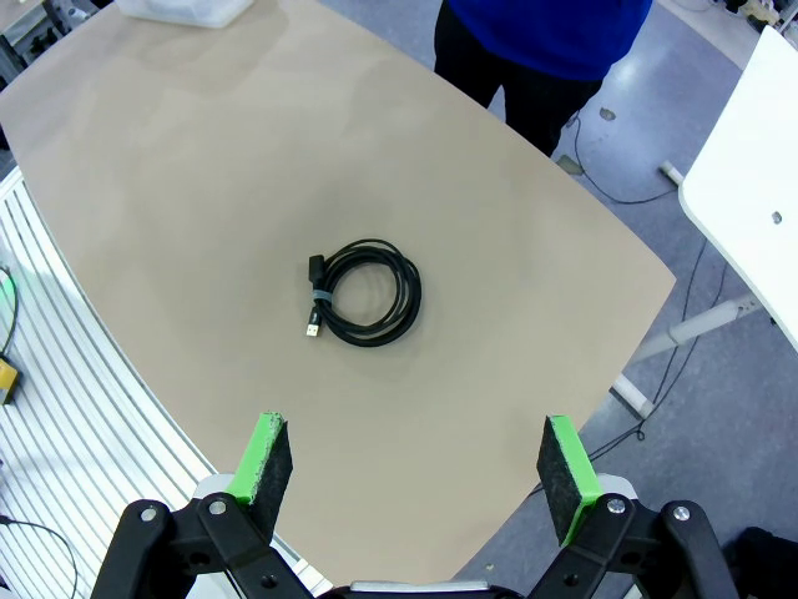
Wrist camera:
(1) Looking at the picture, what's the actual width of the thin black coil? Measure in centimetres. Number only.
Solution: 12.4
